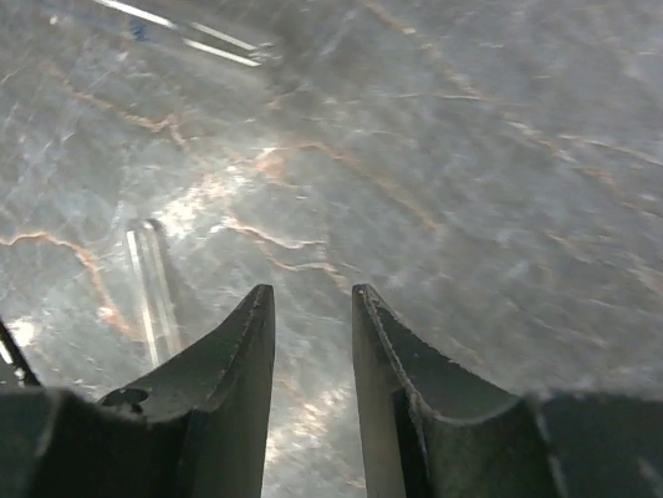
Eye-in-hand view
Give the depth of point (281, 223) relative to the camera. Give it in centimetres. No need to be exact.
21 cm
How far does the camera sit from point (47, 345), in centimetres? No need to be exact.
23 cm
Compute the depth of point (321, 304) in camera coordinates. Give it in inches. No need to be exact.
8 in
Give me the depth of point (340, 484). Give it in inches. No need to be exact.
8 in
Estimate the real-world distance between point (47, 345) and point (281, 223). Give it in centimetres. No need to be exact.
11 cm
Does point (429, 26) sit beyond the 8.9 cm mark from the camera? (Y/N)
Y
